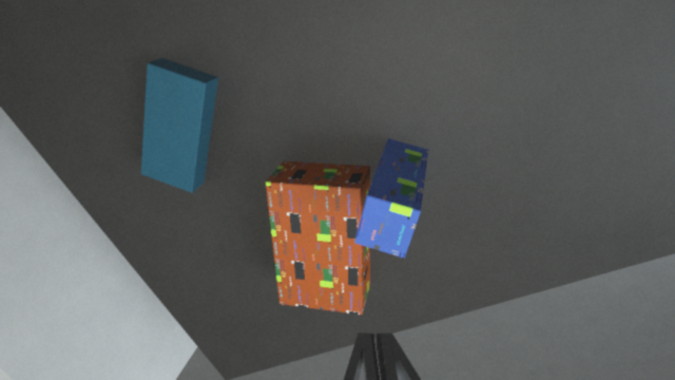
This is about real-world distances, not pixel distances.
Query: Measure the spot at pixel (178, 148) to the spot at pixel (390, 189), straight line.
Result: ~22 cm
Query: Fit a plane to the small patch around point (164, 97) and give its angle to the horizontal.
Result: ~0 deg
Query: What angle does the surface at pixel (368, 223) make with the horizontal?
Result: ~0 deg
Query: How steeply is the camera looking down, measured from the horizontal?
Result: ~61 deg
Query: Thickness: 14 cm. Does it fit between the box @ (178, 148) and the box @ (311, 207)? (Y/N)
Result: N
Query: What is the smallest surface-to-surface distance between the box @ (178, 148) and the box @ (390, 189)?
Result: ~17 cm
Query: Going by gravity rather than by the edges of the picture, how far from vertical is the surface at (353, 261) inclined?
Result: ~90 deg
